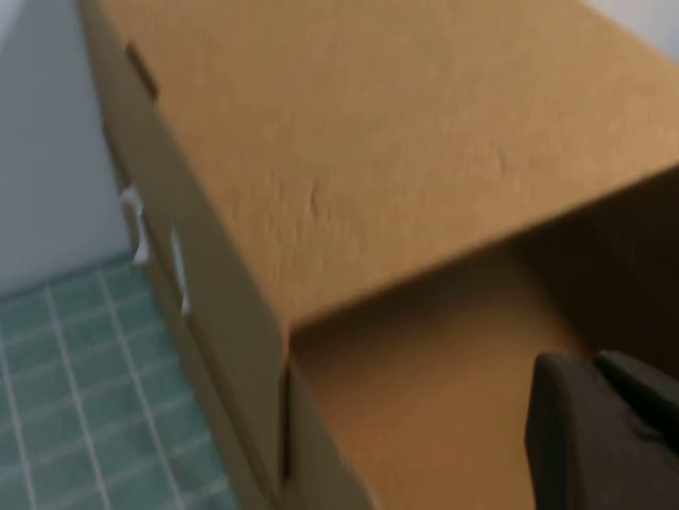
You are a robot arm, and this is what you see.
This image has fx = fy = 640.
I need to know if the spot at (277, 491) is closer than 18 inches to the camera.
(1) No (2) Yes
(2) Yes
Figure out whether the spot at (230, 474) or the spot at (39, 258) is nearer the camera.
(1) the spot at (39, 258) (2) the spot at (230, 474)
(2) the spot at (230, 474)
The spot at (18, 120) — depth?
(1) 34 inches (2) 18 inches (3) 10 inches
(2) 18 inches
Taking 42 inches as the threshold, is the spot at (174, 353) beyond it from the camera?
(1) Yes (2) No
(2) No
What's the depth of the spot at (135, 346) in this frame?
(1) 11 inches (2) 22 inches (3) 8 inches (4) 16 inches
(2) 22 inches
